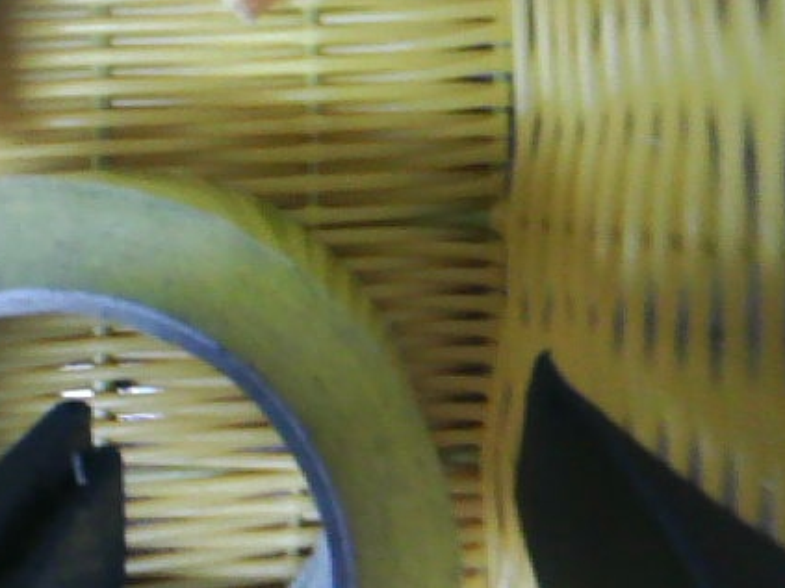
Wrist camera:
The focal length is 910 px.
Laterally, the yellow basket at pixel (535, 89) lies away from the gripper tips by 39 mm to the right.
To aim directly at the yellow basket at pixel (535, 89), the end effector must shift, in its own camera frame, up.
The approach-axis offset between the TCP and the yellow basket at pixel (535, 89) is 62 mm.
